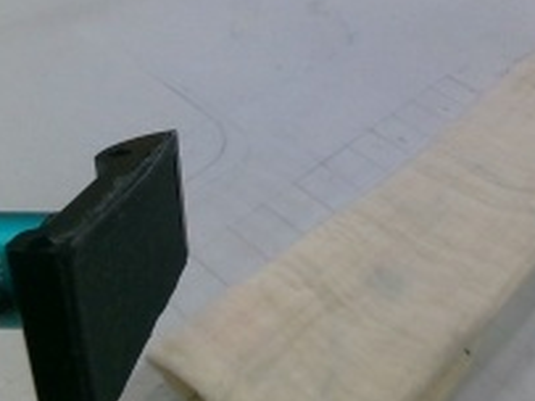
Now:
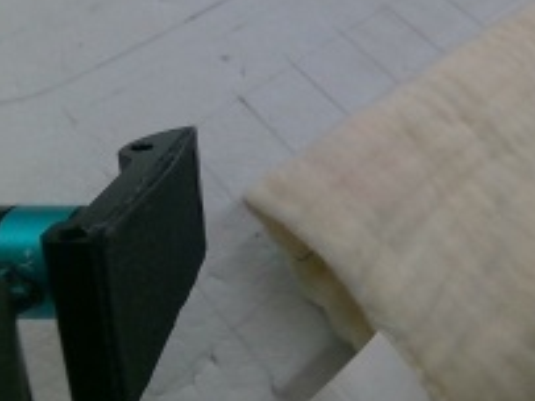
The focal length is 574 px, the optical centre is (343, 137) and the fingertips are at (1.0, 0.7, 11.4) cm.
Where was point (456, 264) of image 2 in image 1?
[298, 389]
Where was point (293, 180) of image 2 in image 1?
[180, 340]
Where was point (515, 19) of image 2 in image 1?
[349, 208]
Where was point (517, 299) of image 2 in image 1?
out of view
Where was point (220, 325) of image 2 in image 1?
out of view
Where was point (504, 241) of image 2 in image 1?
[334, 370]
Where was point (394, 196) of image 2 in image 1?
[251, 344]
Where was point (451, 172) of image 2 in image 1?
[297, 324]
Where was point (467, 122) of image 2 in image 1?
[310, 287]
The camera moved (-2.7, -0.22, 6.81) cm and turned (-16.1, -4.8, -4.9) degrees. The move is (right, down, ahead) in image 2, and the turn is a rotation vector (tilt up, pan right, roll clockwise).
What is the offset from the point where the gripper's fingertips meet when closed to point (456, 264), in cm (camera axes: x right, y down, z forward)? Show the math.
Same point in image 1: (298, 389)
Lens distortion: small
Corrected for the turn = (298, 389) rotated by (16.1, 4.8, 4.9) degrees = (335, 211)
Disparity in x = 335 - 456 = -121 px
Pixels from centre = 335 - 343 = -8 px
Depth = (focal length * move right - pixels from centre * move ahead) / disparity = (574 * (-2.7) - (-8) * 6.81) / (-121) = (-1549.8 - (-54.48)) / (-121) = -1495.32 / (-121) = 12.4 cm
Right of the camera = (x - centre x) * depth / focal length = (456 - 343) * 12.4 / 574 = 2.4 cm
Down from the camera = (y - centre y) * depth / focal length = (264 - 137) * 12.4 / 574 = 2.7 cm
Offset = (right, down, depth) - fingertips = (2.4, 2.7, 12.4) - (1.0, 0.7, 11.4) = (1.4, 2.0, 1.0) cm
Between the fingers? no
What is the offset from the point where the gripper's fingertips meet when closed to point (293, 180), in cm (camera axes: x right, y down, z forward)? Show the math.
Same point in image 1: (180, 340)
Lens distortion: small
Corrected for the turn = (180, 340) rotated by (16.1, 4.8, 4.9) degrees = (229, 157)
Disparity in x = 229 - 293 = -64 px
Pixels from centre = 229 - 343 = -114 px
Depth = (focal length * move right - pixels from centre * move ahead) / disparity = (574 * (-2.7) - (-114) * 6.81) / (-64) = (-1549.8 - (-776.34)) / (-64) = -773.46 / (-64) = 12.1 cm
Right of the camera = (x - centre x) * depth / focal length = (293 - 343) * 12.1 / 574 = -1.1 cm
Down from the camera = (y - centre y) * depth / focal length = (180 - 137) * 12.1 / 574 = 0.9 cm
Offset = (right, down, depth) - fingertips = (-1.1, 0.9, 12.1) - (1.0, 0.7, 11.4) = (-2.1, 0.2, 0.7) cm
Between the fingers? maybe
